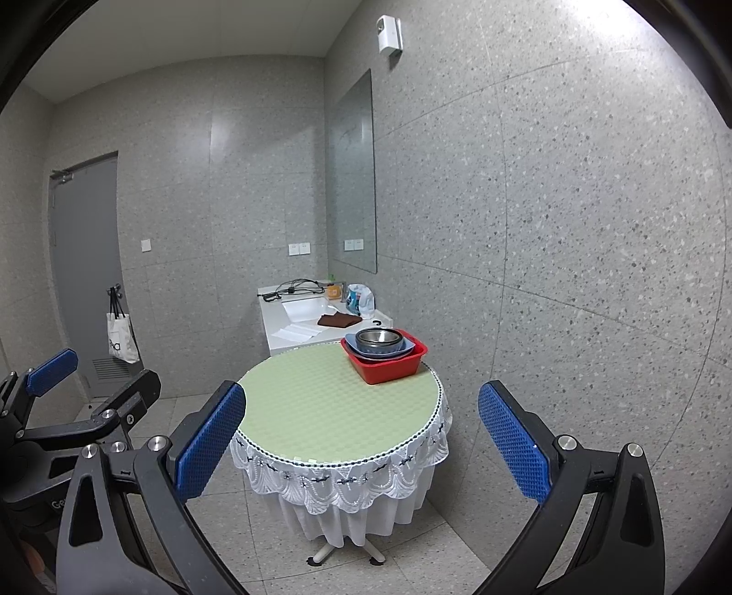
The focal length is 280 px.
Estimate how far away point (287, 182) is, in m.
2.007
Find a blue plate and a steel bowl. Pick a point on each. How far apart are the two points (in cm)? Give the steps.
Blue plate: pixel (349, 338), depth ≈ 84.9 cm
Steel bowl: pixel (379, 342), depth ≈ 77.4 cm
Difference across the image ≈ 8.7 cm
Depth difference = 84.9 − 77.4 = 7.5 cm
Total distance = √(difference across the image² + depth difference²) = √(8.7² + 7.5²) = 11.5 cm
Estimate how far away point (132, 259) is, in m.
1.653
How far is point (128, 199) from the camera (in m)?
1.522
